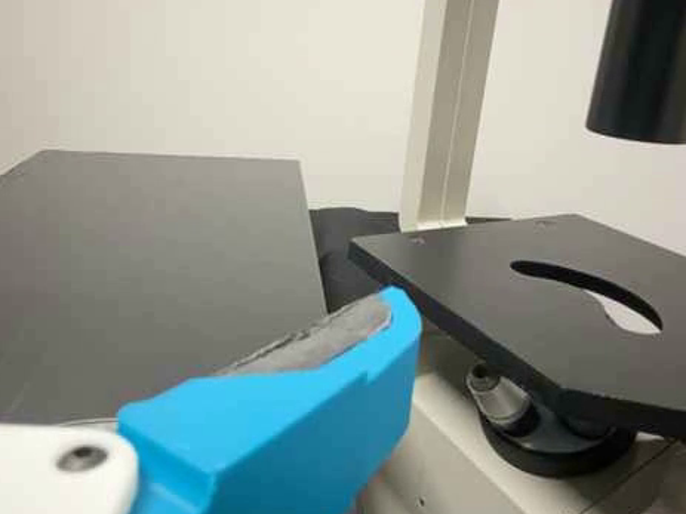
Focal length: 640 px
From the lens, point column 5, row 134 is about 102.7cm away.
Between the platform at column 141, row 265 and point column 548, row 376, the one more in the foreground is point column 548, row 376.
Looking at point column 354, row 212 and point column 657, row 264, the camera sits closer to point column 657, row 264.
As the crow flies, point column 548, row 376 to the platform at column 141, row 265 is 23.0cm.
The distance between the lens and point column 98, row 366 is 26.9cm.
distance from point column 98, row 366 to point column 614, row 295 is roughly 24.9cm
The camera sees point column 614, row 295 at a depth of 33.5cm.
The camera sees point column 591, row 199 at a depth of 114.9cm.
